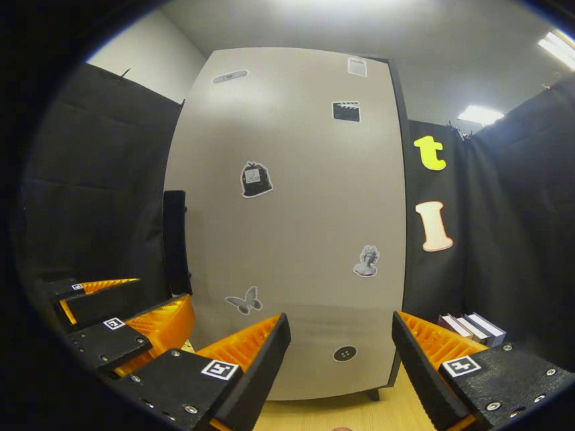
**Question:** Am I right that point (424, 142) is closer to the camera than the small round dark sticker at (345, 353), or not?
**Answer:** nope

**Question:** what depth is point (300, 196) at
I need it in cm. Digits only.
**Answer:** 25.0

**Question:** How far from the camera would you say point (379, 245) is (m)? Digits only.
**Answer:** 0.249

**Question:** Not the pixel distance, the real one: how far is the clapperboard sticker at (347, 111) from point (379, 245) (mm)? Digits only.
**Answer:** 214

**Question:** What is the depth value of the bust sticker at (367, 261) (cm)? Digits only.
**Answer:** 24.8

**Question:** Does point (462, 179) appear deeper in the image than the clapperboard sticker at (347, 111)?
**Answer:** yep

